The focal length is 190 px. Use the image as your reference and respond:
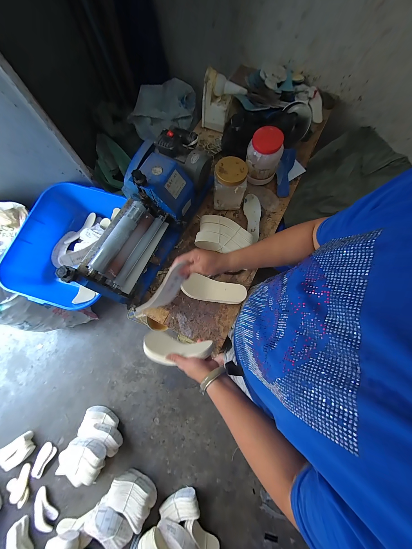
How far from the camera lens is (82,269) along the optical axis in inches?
24.73

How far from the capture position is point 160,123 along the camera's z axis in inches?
49.59

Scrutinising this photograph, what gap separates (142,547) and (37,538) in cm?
67.6

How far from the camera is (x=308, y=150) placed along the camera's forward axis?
915 millimetres

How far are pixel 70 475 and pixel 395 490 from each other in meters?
1.611

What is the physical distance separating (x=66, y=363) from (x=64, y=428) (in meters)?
0.399

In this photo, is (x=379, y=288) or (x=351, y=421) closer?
(x=351, y=421)

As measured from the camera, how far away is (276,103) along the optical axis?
93.1 centimetres

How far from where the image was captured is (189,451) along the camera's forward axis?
3.890ft

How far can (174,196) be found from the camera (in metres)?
0.647

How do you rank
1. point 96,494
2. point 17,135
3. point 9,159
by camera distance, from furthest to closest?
point 96,494 → point 9,159 → point 17,135

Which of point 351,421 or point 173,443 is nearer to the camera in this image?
point 351,421

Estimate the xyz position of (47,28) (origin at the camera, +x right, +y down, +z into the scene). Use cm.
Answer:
(-88.4, -136.9, 103.3)

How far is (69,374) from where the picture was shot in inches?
51.22

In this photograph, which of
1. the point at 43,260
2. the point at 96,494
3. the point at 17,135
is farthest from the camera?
the point at 96,494

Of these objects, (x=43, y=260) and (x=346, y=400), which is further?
(x=43, y=260)

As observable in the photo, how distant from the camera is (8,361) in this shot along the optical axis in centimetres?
133.2

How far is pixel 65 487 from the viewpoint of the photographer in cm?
113.8

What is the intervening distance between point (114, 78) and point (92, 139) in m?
0.446

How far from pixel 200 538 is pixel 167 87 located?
269.9 centimetres

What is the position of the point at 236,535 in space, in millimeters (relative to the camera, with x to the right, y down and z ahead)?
(181, 1530, 1089)

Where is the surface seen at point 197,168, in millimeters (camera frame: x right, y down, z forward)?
(-30, -398, 696)

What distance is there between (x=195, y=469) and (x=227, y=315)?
1.166 metres
